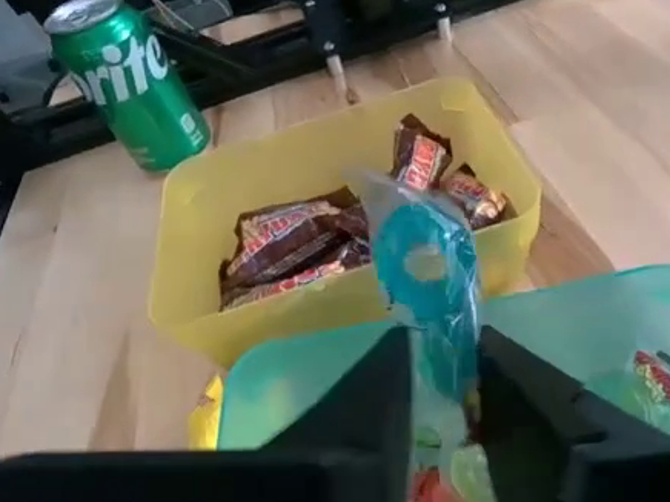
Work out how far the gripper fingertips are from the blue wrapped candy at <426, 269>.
0.020 m
